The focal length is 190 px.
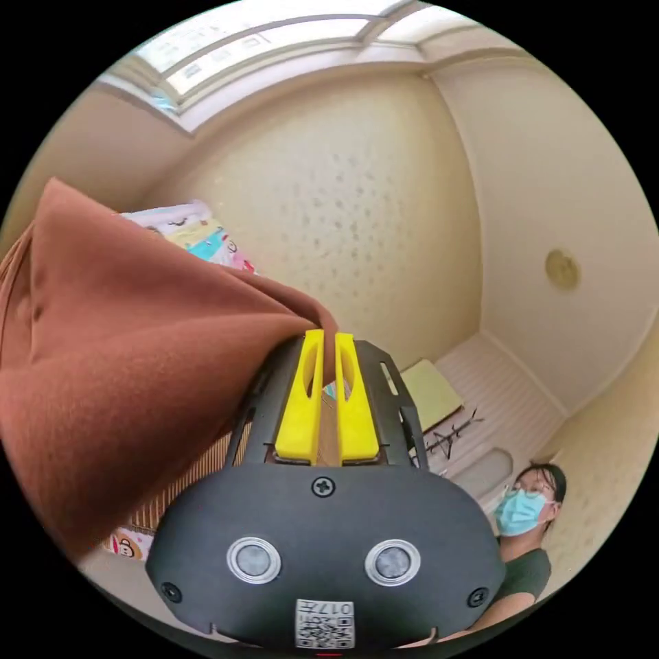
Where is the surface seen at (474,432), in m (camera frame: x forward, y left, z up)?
(2.195, -2.135, -1.433)

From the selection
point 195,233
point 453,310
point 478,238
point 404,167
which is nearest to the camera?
point 195,233

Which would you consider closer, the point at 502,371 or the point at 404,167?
the point at 404,167

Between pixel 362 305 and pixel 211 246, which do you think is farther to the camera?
pixel 362 305

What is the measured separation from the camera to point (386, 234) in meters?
1.70

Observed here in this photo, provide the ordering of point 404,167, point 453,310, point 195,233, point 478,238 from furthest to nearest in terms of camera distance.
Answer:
point 453,310
point 478,238
point 404,167
point 195,233

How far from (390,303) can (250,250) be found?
1.63m

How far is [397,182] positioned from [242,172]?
1332 mm

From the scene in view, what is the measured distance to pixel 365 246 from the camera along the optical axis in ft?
5.68

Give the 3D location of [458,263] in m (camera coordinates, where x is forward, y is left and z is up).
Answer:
(2.102, -1.652, 0.927)

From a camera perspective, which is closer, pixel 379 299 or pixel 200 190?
pixel 200 190

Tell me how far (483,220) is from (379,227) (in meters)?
1.56

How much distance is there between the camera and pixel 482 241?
77.59 inches

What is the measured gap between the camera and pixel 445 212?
1640 millimetres

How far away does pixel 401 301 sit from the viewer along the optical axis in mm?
2264

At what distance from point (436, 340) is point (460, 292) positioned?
0.86 m

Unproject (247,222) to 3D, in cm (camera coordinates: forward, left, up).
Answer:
(133.6, 68.0, 92.1)

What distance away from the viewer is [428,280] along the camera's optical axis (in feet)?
7.09

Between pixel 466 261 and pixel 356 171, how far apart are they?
184.1cm

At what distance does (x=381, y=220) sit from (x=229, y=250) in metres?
1.35

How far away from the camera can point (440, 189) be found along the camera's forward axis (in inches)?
57.74

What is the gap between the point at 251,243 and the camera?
1.45 meters

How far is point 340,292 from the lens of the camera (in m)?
1.99
